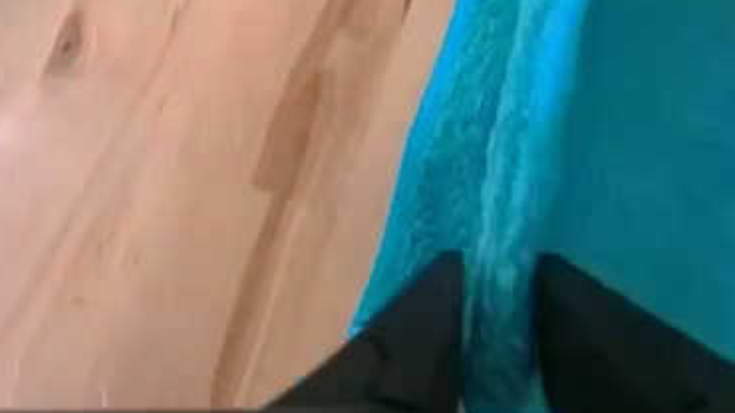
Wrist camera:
Prompt: Estimate the true distance between the point at (517, 209) and the point at (122, 66). Report lengths in centimetres.
Response: 11.3 cm.

Prompt: Find the distance between the point at (64, 147) and the camera. Report lengths in centimetres.
Response: 16.5 cm.

Prompt: The point at (122, 66) further away than the point at (666, 126)? Return a boolean.
Response: True

Prompt: Camera distance of the point at (630, 98), in centimetres?
Response: 12.8 cm.

